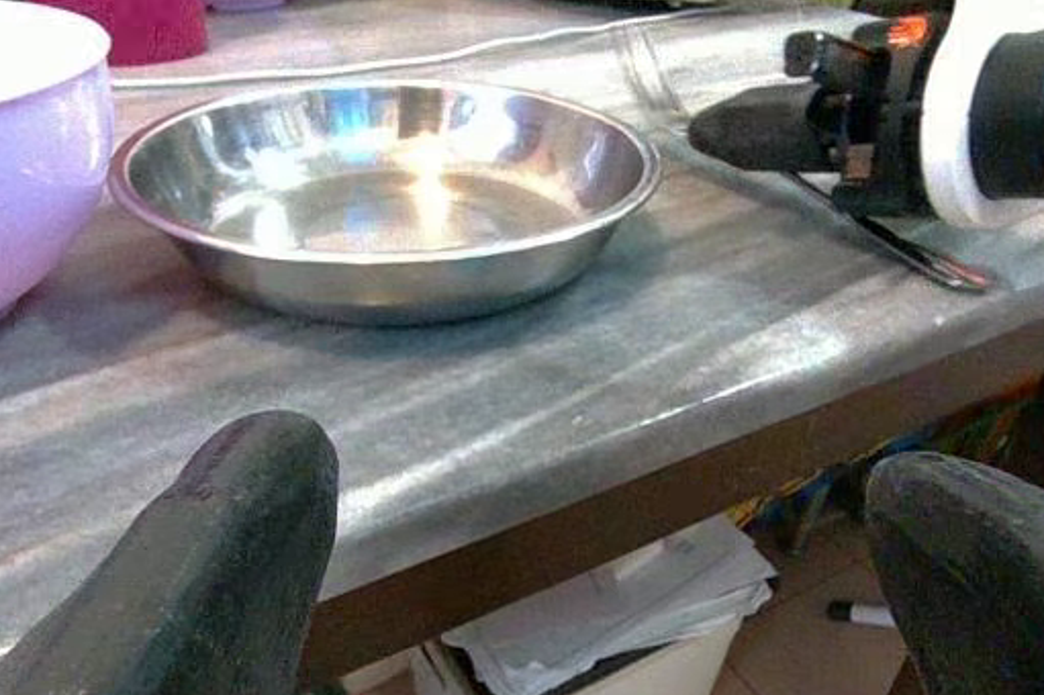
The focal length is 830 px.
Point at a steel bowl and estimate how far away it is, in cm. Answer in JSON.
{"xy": [372, 203], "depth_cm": 27.3}
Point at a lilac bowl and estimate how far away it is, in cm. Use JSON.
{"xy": [19, 182], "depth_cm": 17.4}
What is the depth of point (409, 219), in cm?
26.8
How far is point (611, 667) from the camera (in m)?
0.720
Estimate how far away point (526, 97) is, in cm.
29.0
